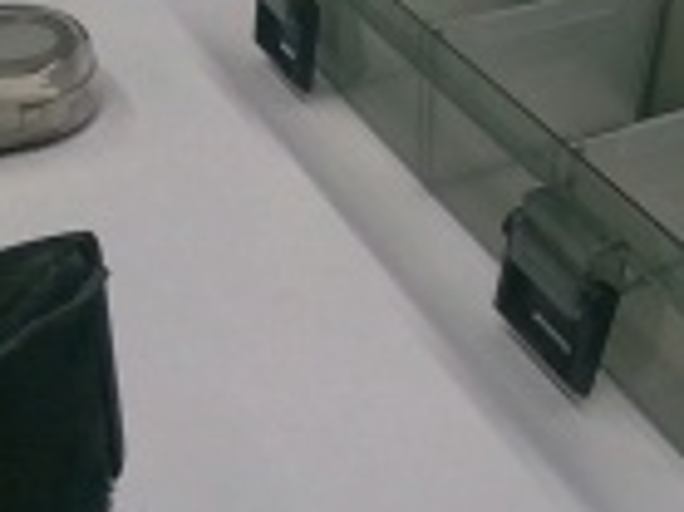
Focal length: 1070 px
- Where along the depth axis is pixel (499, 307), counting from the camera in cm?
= 20.4
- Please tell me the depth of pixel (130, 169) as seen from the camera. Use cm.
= 25.4
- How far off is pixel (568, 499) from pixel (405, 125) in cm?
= 9.8
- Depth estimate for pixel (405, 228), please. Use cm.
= 23.6
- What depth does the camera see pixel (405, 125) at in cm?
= 24.3
